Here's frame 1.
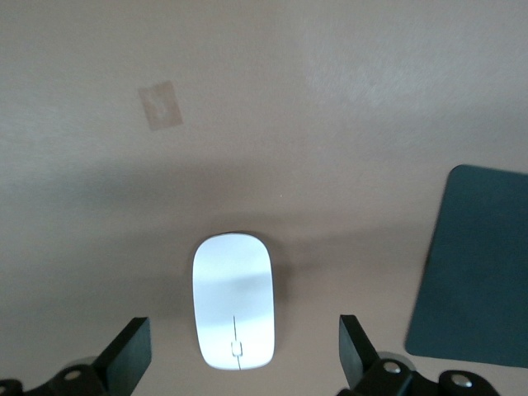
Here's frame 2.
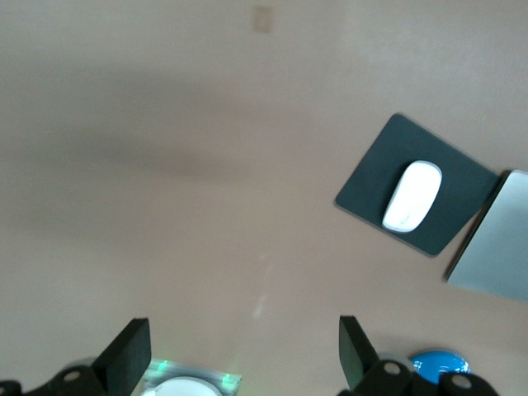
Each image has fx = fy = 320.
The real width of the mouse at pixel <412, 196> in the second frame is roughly 2 inches.
